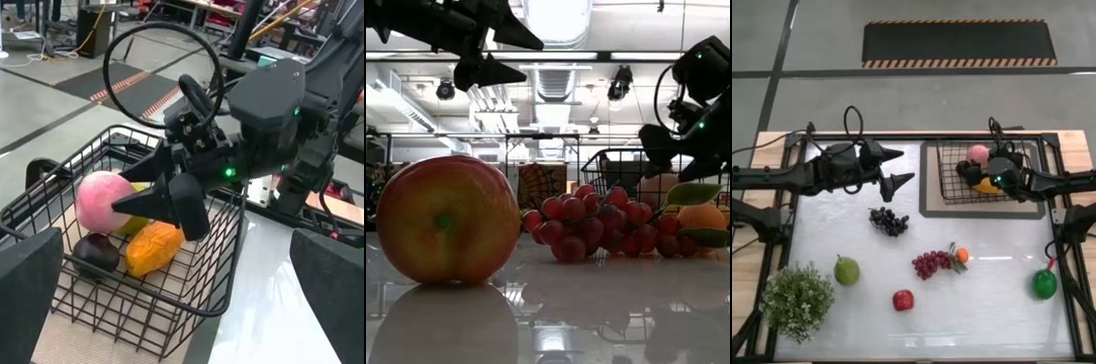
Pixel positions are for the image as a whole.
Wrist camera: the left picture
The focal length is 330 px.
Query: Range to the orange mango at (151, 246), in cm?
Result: Roughly 41.5 centimetres.
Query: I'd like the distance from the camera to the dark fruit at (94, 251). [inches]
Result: Roughly 14.8 inches.
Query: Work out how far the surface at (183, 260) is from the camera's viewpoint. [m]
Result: Roughly 0.470 metres.
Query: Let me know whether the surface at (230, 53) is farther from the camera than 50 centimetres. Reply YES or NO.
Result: YES.
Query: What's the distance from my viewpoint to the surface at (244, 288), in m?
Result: Roughly 0.455 metres.
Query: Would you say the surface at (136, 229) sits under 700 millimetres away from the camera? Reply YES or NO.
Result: YES.
